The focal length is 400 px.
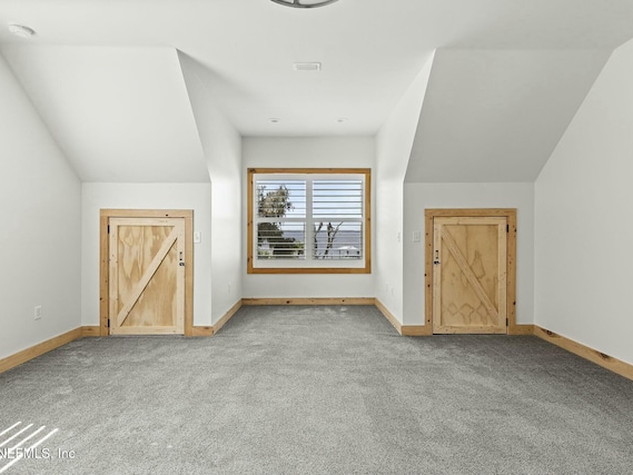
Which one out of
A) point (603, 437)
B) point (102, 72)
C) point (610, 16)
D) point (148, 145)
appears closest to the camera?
point (603, 437)

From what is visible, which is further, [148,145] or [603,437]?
[148,145]

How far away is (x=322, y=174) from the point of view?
21.3ft

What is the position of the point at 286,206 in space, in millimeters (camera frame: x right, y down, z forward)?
(-498, -514, 6549)

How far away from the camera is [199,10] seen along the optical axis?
2.75 metres

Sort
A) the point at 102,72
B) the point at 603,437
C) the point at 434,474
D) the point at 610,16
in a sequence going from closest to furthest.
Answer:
the point at 434,474 < the point at 603,437 < the point at 610,16 < the point at 102,72

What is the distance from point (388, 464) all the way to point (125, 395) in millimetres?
1944

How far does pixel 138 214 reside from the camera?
4593mm

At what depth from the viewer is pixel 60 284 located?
4.15 m

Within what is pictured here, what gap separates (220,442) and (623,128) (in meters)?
3.88

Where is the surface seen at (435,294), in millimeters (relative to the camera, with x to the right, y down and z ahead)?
(1389, 663, 4683)

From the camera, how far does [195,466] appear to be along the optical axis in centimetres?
199

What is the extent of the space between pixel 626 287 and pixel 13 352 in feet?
17.2

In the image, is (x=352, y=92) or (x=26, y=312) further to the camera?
(x=352, y=92)

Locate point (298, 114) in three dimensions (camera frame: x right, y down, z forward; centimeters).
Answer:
(-23, -159, 512)

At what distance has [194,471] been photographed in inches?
76.9

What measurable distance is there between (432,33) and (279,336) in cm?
332

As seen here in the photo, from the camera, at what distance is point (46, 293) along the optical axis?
391cm

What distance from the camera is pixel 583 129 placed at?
387 cm

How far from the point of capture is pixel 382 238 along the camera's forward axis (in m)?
5.97

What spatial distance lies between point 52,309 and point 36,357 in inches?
20.4

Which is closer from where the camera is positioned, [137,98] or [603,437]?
[603,437]

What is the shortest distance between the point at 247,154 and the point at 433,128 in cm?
326
